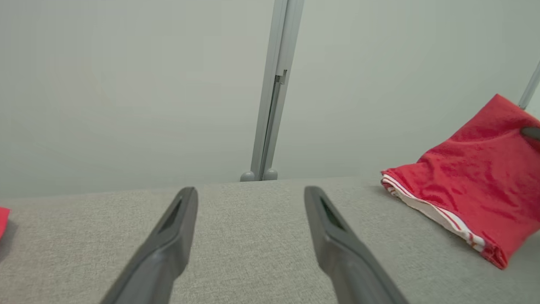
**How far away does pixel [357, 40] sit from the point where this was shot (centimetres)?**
around 71 centimetres

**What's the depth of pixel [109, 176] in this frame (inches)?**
around 23 inches

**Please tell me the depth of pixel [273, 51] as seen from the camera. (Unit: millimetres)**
around 634 millimetres

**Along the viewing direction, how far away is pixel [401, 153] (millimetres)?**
around 942 millimetres

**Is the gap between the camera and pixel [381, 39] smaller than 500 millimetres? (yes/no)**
no

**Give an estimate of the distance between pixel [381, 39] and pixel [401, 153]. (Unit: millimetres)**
around 397 millimetres

